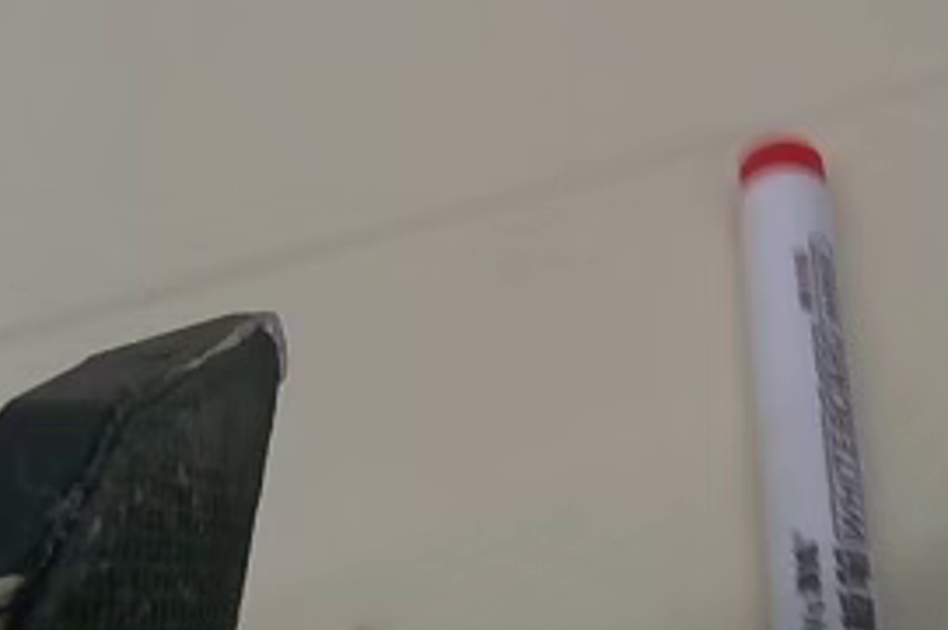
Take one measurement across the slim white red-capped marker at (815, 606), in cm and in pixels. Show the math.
True span ≈ 1.4 cm
Edges: (773, 611), (877, 601)
Span in pixels = √((877 - 773)² + (611 - 601)²) = 104 px
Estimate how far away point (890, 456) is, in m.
0.20
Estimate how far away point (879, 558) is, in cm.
19.1
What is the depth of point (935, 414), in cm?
20.6
